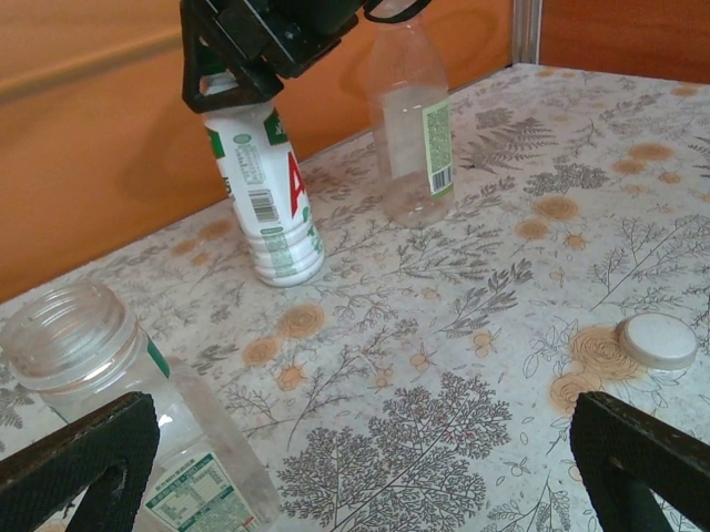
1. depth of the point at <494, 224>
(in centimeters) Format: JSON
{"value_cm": 40.6}
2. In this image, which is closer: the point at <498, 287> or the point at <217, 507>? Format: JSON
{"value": "point at <217, 507>"}
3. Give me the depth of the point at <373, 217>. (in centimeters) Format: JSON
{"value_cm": 45.4}
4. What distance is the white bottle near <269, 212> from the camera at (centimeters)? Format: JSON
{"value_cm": 33.9}
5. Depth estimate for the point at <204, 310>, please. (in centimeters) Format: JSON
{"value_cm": 38.7}
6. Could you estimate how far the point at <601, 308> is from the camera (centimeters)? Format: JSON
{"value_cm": 30.5}
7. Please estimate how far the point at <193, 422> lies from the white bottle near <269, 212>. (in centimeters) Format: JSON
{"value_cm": 19.1}
